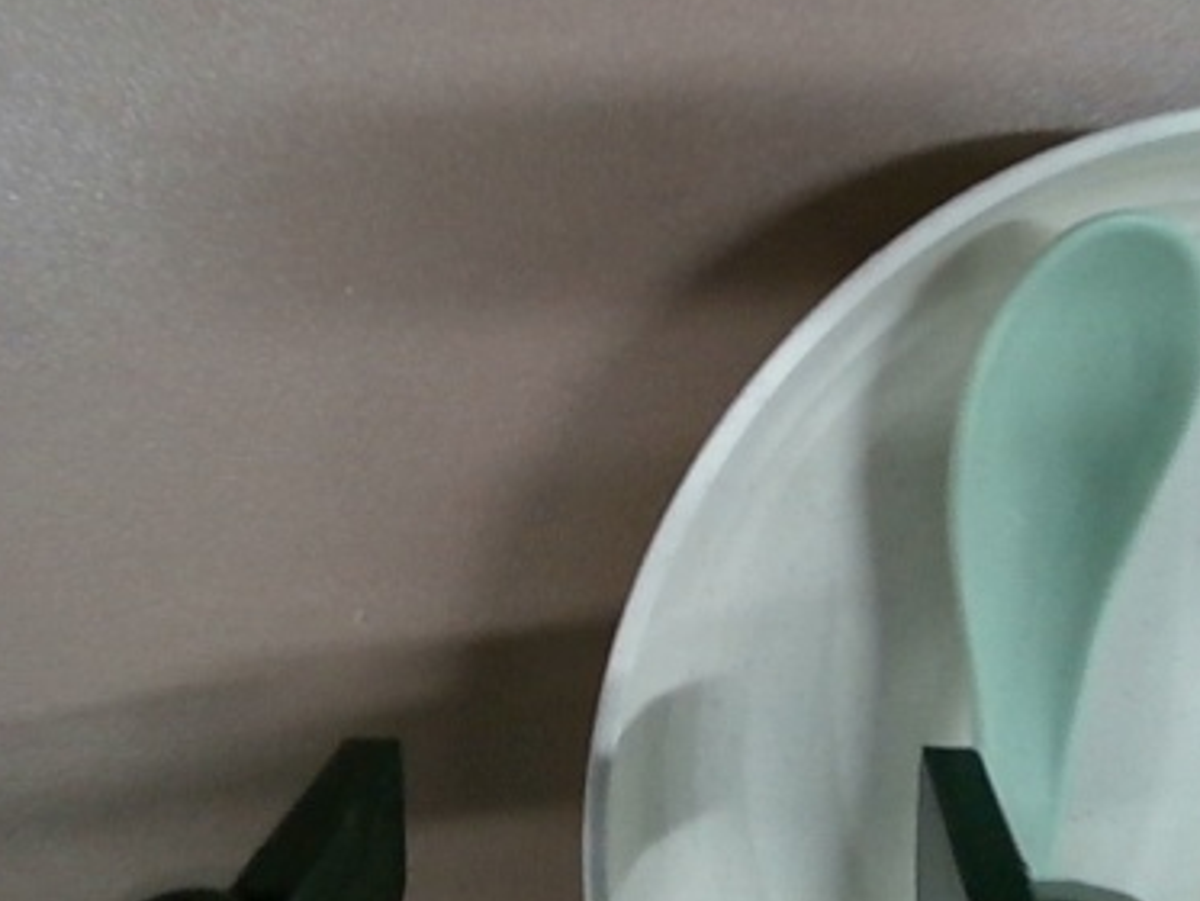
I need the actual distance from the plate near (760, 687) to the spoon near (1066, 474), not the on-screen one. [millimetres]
~55 mm
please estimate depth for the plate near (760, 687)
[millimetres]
Estimated at 189 mm.
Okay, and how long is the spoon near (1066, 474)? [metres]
My estimate is 0.078 m.
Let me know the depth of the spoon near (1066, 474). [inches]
It's 7.0 in away.
